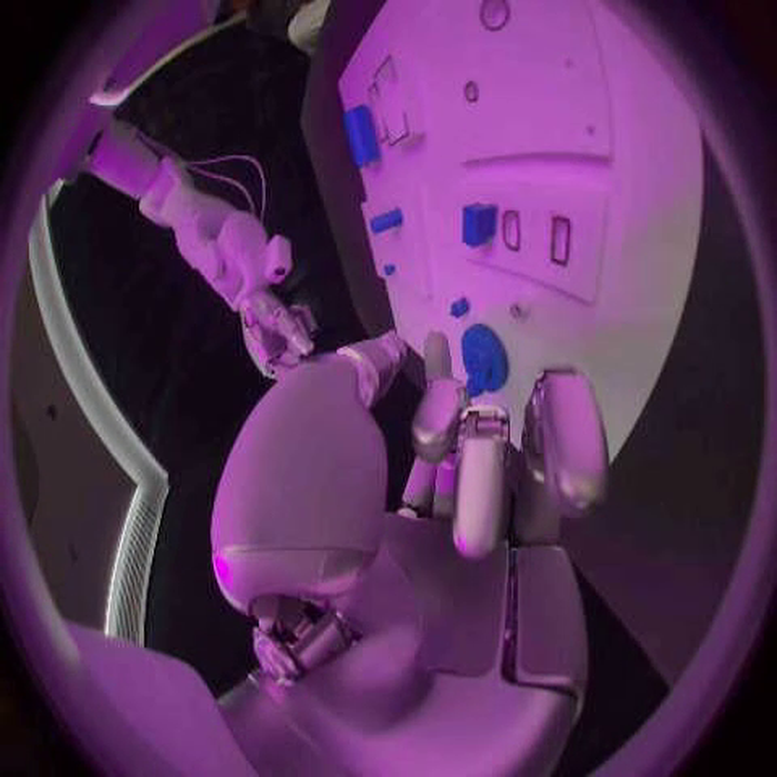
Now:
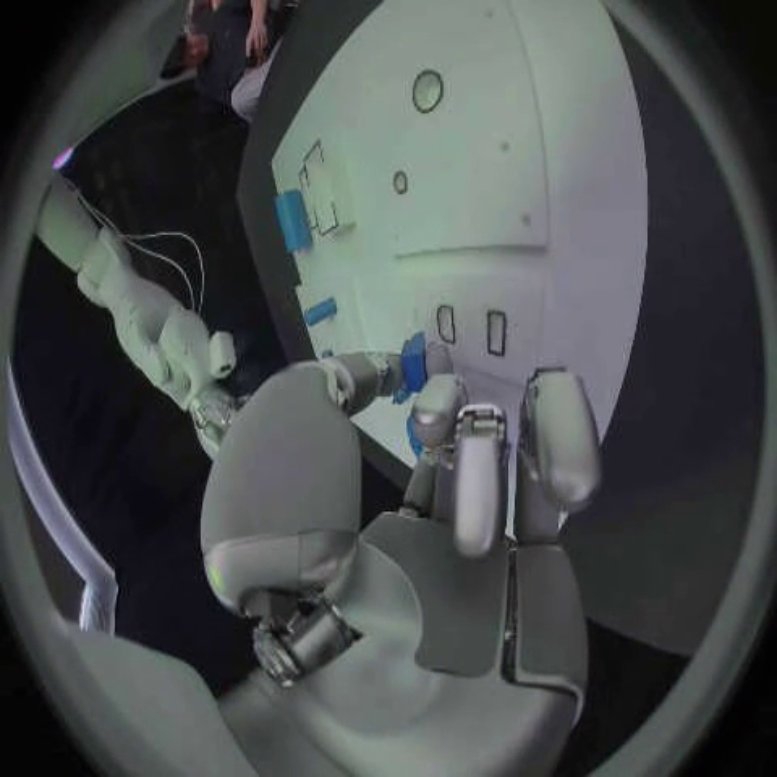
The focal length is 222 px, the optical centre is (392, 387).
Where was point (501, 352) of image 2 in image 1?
[564, 261]
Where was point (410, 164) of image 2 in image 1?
[480, 76]
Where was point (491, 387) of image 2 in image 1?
[553, 301]
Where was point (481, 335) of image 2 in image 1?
[546, 243]
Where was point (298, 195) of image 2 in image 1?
[366, 110]
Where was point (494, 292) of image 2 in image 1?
[559, 200]
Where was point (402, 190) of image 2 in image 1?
[473, 99]
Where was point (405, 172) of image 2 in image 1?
[476, 82]
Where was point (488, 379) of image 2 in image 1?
[548, 292]
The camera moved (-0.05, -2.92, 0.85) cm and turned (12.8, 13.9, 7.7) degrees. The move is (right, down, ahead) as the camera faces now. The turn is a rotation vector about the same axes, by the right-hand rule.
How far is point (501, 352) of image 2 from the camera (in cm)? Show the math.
Same point in image 1: (564, 261)
Lens distortion: too large to triangulate
Estimated depth ~ 13.2 cm
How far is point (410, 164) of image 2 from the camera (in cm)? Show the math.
Same point in image 1: (480, 76)
Lens distortion: too large to triangulate
Estimated depth ~ 11.7 cm
